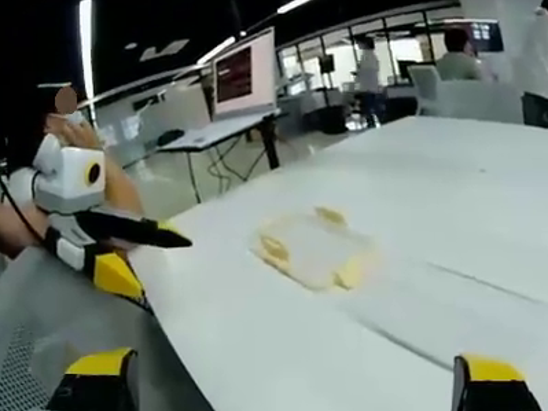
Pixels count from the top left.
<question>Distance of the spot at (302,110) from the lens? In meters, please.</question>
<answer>5.167 meters.</answer>
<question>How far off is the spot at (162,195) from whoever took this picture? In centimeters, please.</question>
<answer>359.7 centimeters.</answer>
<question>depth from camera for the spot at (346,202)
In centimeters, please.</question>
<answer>49.2 centimeters.</answer>
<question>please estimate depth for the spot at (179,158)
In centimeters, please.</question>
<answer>407.6 centimeters.</answer>
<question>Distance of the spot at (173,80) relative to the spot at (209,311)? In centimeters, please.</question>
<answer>572.4 centimeters.</answer>
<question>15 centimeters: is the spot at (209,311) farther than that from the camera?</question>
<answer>Yes.</answer>
